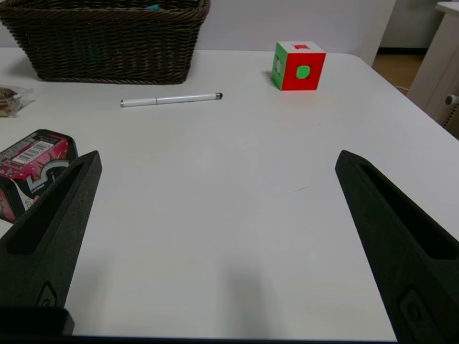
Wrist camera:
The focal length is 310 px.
Starting at the middle of the photo, does the path to the black gum box at 21,172 head towards or away from the right border?
1) away from
2) towards
Answer:
1
For someone standing behind the camera and looking the same way, is the black gum box at 21,172 to their right or left?
1) left
2) right
Answer:
1
